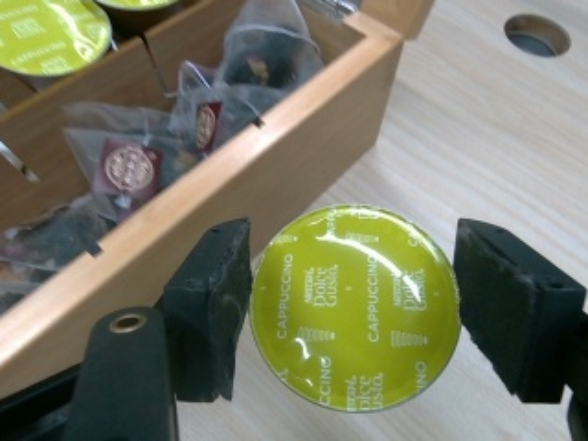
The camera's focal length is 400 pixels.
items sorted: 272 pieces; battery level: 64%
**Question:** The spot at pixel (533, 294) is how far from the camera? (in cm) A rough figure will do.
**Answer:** Approximately 6 centimeters.

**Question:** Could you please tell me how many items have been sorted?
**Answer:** 272 pieces

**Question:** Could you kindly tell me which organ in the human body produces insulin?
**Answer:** The pancreas

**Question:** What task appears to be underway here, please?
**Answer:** Picking up or placing a coffee capsule

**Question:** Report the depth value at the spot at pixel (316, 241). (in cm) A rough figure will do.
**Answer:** Looks like 9 centimeters.

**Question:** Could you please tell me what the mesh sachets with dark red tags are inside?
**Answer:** The mesh sachets are in a wooden box with compartments.

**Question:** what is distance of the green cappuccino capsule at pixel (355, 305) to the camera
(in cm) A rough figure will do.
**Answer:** Approximately 8 centimeters.

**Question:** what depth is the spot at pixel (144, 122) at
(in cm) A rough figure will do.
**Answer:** That's 17 centimeters.

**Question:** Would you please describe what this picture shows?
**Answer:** A black gripper is around a green-lidded capsule above a light wooden surface, beside a wooden box holding mesh sachets and more green-lidded capsules.

